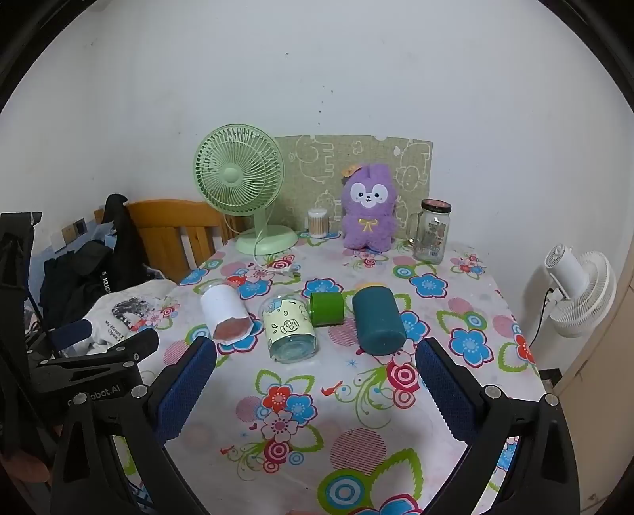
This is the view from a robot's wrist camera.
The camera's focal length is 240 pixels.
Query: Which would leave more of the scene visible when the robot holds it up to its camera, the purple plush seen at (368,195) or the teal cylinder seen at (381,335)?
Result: the teal cylinder
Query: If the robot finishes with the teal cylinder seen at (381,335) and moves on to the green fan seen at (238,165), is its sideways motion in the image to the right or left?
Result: left
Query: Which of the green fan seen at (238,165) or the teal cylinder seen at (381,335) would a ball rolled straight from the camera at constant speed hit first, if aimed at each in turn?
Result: the teal cylinder
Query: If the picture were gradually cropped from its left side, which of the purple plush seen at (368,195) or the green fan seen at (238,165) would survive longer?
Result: the purple plush
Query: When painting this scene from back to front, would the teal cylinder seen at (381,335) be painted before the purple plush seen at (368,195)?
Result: no
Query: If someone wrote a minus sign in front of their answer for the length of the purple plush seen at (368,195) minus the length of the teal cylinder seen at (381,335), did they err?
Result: yes
